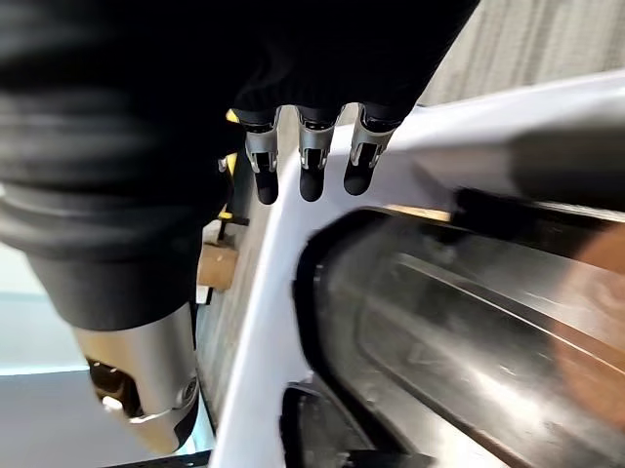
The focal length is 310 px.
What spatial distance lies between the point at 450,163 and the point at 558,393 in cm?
10.6

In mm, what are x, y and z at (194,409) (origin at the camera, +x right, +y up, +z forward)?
(-32, -50, 95)

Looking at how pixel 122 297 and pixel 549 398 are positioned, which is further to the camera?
pixel 549 398

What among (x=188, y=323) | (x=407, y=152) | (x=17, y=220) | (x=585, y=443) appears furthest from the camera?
(x=407, y=152)

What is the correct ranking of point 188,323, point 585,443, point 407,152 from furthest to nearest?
point 407,152 > point 585,443 > point 188,323

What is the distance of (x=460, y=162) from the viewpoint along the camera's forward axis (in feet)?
0.48

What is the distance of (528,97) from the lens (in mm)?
115

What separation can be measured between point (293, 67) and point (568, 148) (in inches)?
4.26

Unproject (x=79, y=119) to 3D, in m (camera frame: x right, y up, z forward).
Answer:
(-0.030, 0.018, 0.042)

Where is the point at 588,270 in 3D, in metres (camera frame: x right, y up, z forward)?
(0.107, -0.008, 0.113)

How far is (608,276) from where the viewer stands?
10.8cm

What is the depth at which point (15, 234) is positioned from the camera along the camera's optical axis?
5.0cm

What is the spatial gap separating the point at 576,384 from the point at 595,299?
0.103 ft

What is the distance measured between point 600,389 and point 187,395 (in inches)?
5.37

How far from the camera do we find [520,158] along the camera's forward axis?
12.6 cm

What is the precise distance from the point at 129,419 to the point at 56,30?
8.1 cm

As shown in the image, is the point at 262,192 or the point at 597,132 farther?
the point at 262,192

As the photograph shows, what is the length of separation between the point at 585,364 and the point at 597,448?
0.090ft

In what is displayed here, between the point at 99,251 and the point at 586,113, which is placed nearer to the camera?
the point at 99,251

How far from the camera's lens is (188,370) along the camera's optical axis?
0.271 ft

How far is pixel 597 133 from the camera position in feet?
0.33

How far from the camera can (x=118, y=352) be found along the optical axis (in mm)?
67

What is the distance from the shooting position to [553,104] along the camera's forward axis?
108 mm
